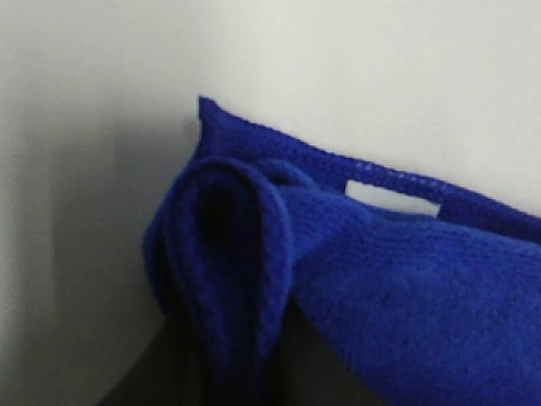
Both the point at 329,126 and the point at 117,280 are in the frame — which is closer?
the point at 117,280

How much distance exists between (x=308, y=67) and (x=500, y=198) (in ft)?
0.23

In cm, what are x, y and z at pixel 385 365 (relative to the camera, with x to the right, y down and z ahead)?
(2.7, 3.8, 13.9)

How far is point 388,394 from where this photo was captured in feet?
0.45

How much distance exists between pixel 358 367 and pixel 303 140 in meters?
0.06

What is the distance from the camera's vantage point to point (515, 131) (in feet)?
0.59

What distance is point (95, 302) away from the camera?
13.0 centimetres

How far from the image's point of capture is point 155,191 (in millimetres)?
137

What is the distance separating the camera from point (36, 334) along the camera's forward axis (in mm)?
124

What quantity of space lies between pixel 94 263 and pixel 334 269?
56mm

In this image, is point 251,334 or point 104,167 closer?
point 251,334

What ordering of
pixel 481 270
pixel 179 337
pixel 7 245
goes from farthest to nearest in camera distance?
pixel 481 270 > pixel 7 245 > pixel 179 337

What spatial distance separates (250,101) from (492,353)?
0.09m

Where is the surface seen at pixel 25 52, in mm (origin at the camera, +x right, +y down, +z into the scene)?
(-57, -35, 130)

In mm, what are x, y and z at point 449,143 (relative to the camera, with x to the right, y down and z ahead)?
(52, -17, 172)

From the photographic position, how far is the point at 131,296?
0.13 m

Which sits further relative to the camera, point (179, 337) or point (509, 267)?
point (509, 267)

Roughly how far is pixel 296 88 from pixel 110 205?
0.194 ft

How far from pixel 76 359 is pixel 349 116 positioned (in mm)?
93

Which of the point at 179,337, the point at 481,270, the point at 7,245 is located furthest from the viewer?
the point at 481,270

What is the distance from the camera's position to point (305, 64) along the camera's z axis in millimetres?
158

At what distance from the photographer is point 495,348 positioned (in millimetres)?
150

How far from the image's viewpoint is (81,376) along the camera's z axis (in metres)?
0.13
